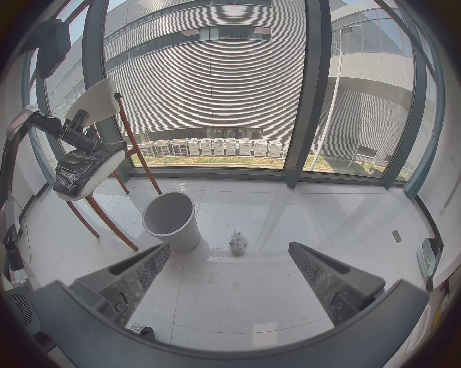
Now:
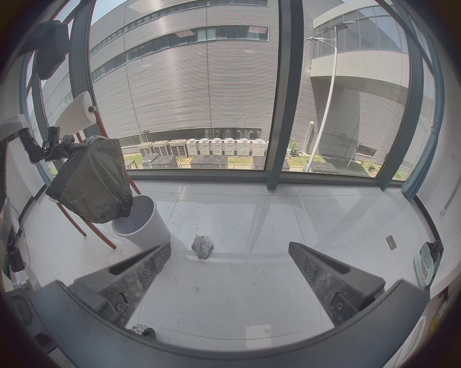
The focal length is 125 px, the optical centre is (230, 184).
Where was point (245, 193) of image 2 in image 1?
[266, 190]
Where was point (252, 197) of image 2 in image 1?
[274, 194]
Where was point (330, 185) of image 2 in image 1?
[340, 184]
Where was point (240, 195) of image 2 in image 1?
[262, 192]
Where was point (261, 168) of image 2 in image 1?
[279, 166]
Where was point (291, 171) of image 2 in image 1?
[306, 170]
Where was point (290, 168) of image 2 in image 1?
[306, 167]
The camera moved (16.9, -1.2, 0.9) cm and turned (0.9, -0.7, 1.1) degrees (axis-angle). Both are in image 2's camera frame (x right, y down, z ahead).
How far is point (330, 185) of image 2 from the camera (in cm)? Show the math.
Match in image 1: (340, 184)
Lens distortion: too large to triangulate
Depth by eye ~ 92.9 cm
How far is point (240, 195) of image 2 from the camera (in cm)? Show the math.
Match in image 1: (262, 192)
Lens distortion: small
Without the rotation = (262, 192) rotated by (-0.9, 0.7, -1.1) degrees = (264, 193)
Disparity in x = 264 - 240 = 24 px
Pixels from centre = 264 - 230 = 34 px
Depth = (focal length * move right - pixels from centre * move ahead) / disparity = (125 * 16.9 - 34 * 0.9) / 24 = (2112.5 - 30.6) / 24 = 2081.9 / 24 = 86.7 cm
